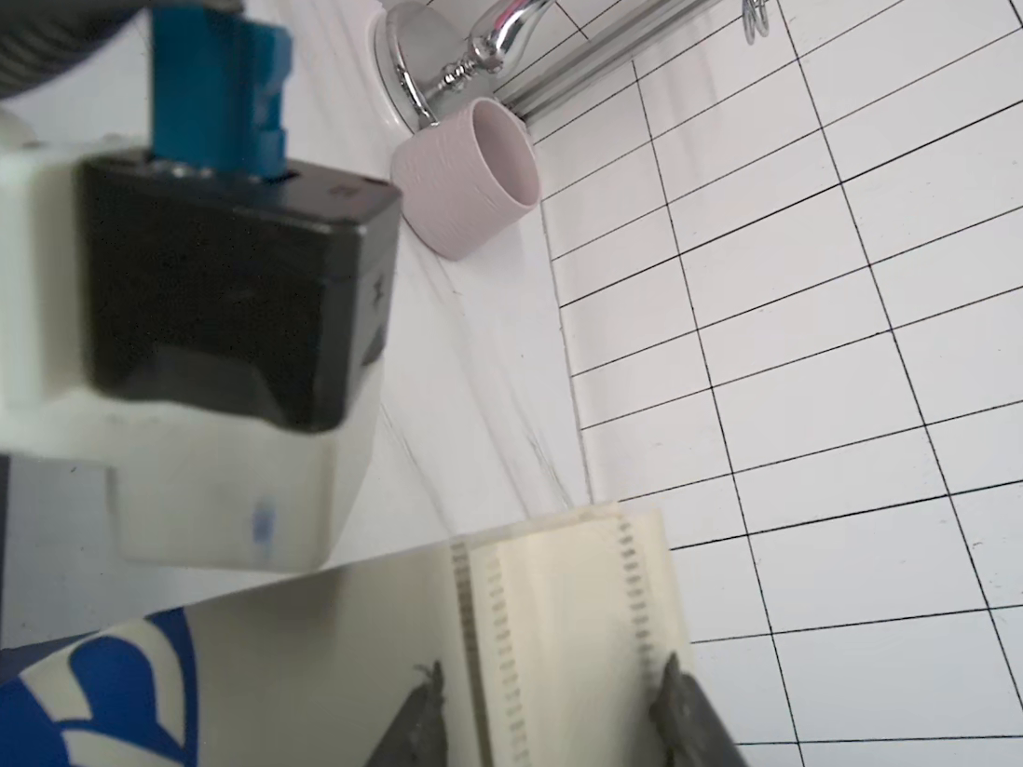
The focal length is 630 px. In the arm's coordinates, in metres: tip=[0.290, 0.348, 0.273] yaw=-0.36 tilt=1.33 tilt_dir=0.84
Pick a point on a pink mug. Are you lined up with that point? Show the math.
Pink mug: at (460, 168)
Spot straight below the gripper: (555, 713)
Offset right in the image ≈ 0.110 m (as if seen from straight overhead; perspective puts the point's pixel left of the landing spot)
Offset up in the image ≈ 0.377 m
Image right, in the arm's axes = (cos(yaw), sin(yaw)) = (cos(-0.36), sin(-0.36)) = (0.936, -0.352)
Image up, in the arm's axes = (-sin(yaw), cos(yaw)) = (0.352, 0.936)
Move = offset right × image right + offset up × image up = 0.110 × (0.936, -0.352) + 0.377 × (0.352, 0.936) = (0.236, 0.314) m
New position = tip + move = (0.290, 0.348) + (0.236, 0.314) = (0.526, 0.662) m
Distance to move = √(0.236² + 0.314²) = 0.393 m
Lined up (within 0.02 m)? 0.393 ≥ 0.02, so no
